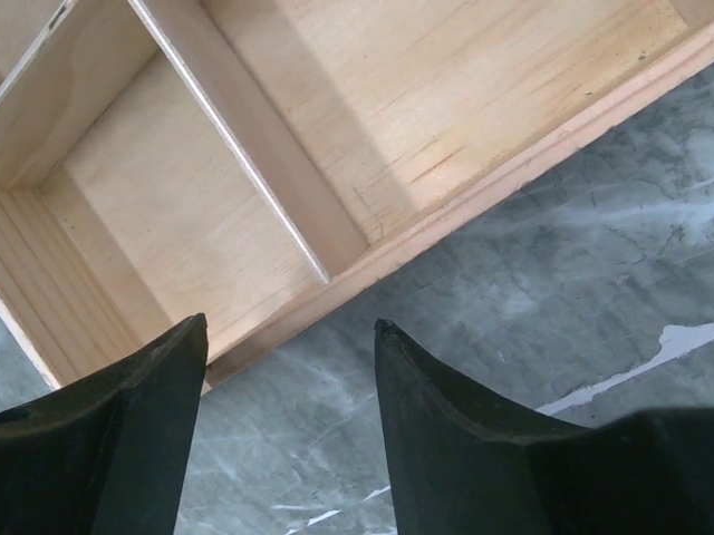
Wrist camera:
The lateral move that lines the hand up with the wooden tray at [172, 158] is 4.7 centimeters to the left.
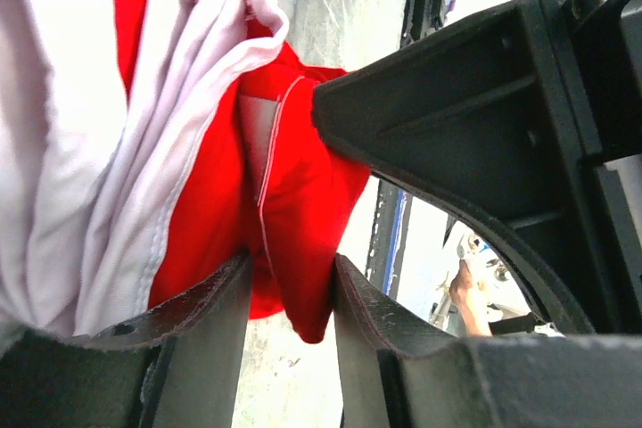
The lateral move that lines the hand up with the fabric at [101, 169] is 4.4 centimeters to the left.
